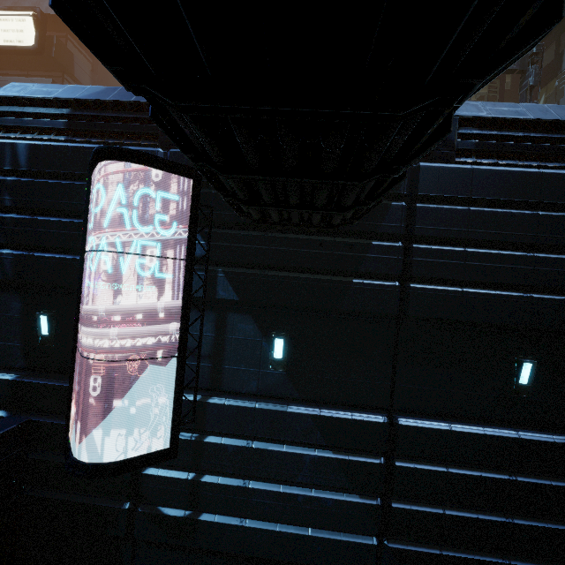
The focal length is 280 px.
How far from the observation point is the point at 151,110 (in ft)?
11.0

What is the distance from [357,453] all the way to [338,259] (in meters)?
4.61

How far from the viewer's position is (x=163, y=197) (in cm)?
723

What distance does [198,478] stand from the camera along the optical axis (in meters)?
6.84

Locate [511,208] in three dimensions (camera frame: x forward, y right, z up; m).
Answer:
(6.61, 5.36, 1.72)

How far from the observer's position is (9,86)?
8172 millimetres

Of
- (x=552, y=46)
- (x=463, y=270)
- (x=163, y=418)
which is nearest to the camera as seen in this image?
(x=463, y=270)

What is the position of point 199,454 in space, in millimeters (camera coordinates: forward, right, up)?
(6809, -2011, -4138)

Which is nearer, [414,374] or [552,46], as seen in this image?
[414,374]

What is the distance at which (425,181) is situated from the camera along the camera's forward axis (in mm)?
6535

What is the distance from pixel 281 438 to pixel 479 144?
28.1 ft

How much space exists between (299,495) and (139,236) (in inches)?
288

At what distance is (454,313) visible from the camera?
6.46 m

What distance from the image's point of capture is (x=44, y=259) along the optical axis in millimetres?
7117

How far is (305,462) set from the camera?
6641mm

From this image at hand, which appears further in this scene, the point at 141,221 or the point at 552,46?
the point at 552,46

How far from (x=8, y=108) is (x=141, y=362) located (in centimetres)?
789

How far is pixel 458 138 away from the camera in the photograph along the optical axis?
717 centimetres

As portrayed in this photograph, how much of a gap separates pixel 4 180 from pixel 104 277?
3652mm

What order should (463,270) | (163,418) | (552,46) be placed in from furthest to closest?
(552,46), (163,418), (463,270)

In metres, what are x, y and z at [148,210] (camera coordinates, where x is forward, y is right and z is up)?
(6.96, -3.29, 1.77)

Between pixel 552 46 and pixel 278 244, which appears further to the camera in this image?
pixel 552 46

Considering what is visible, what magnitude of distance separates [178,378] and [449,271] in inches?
262
